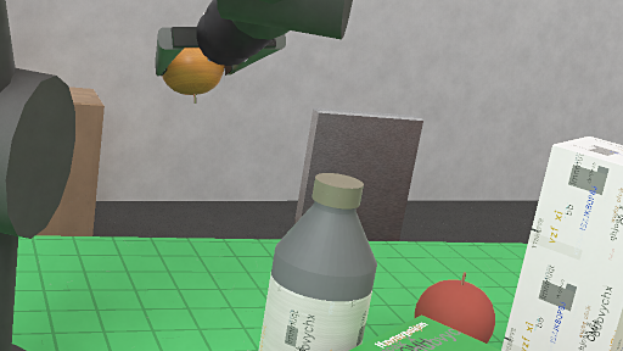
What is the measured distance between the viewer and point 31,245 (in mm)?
785

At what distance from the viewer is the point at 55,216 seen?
247.6cm

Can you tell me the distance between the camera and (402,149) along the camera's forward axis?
1953mm

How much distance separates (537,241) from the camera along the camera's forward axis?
0.610m

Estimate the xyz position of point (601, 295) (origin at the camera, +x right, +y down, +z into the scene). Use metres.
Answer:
(0.194, 0.080, 0.586)

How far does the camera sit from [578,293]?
1.956ft

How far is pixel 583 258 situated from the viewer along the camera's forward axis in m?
0.591

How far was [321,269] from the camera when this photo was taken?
52.3 cm

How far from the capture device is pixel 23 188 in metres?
0.439

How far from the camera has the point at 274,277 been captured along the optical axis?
0.545 m
